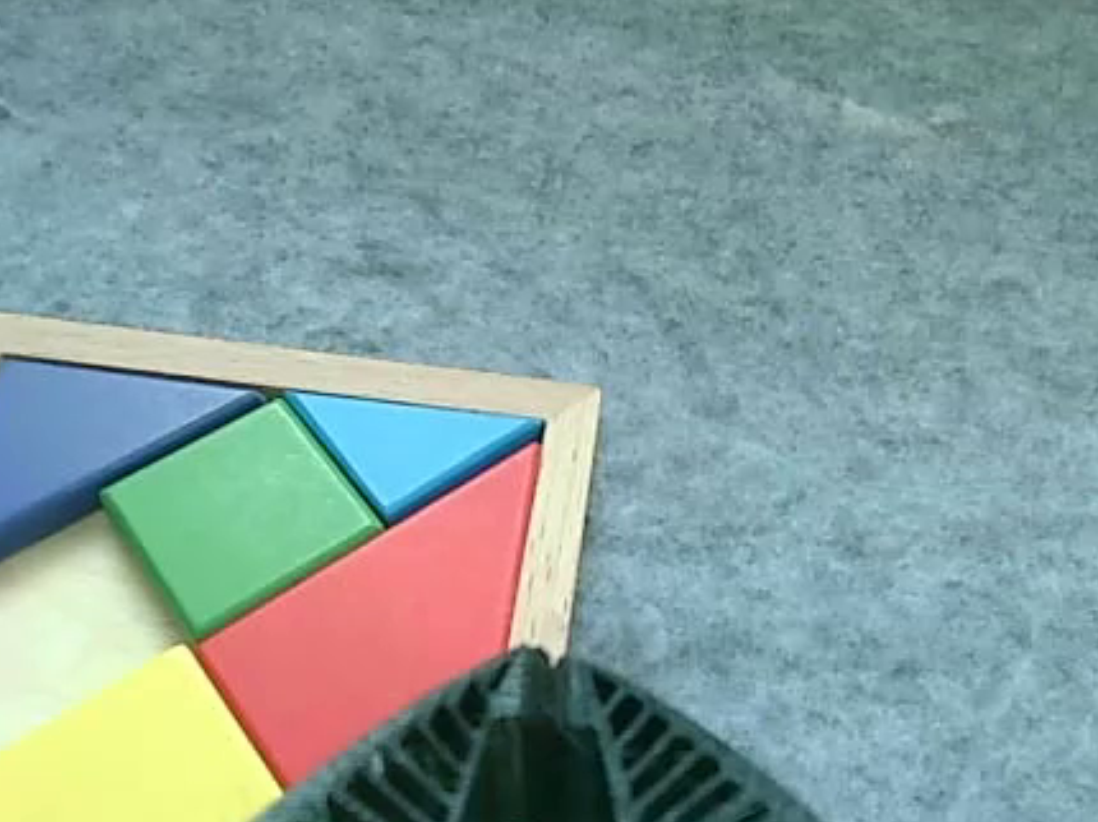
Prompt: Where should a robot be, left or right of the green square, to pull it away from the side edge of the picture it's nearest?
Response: right

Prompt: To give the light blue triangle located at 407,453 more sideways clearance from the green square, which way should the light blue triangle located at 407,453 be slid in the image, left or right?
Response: right

